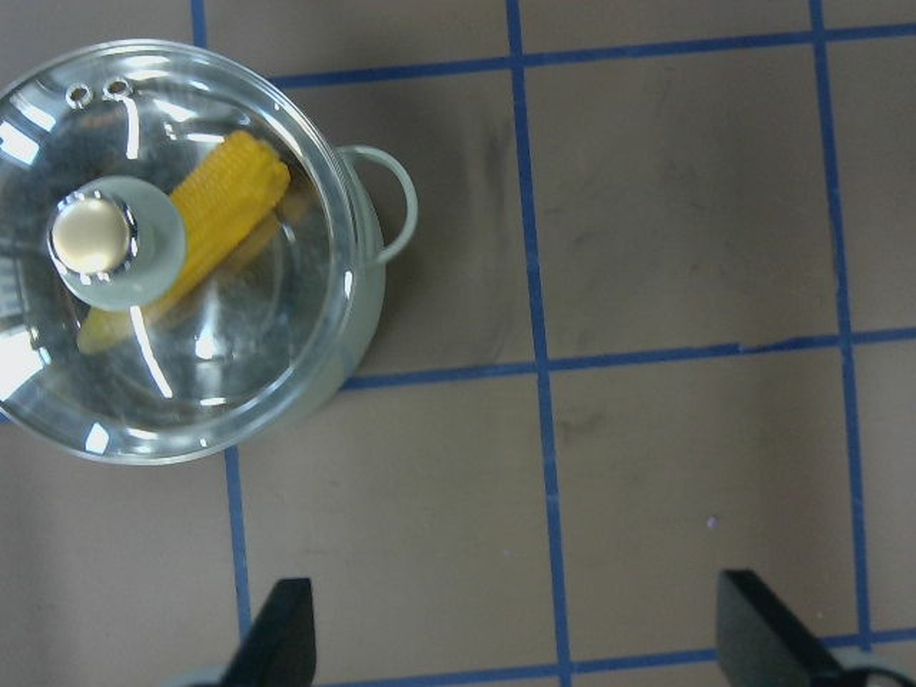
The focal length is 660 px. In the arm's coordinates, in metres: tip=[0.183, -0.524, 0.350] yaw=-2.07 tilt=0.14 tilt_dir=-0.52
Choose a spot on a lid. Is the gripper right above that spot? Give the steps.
Lid: pixel (179, 232)
Spot straight below the gripper: (478, 439)
Error right in the image: about -0.156 m
Error up in the image: about 0.127 m
Image right, in the arm's axes = (cos(yaw), sin(yaw)) = (cos(-2.07), sin(-2.07)) = (-0.479, -0.878)
Image up, in the arm's axes = (-sin(yaw), cos(yaw)) = (0.878, -0.479)
Move = error right * image right + error up * image up = -0.156 * (-0.479, -0.878) + 0.127 * (0.878, -0.479) = (0.186, 0.076) m
New position = tip + move = (0.183, -0.524) + (0.186, 0.076) = (0.369, -0.448) m
Distance to move = sqrt(0.186^2 + 0.076^2) = 0.201 m
Lined up (within 0.02 m)? 0.201 >= 0.02, so no
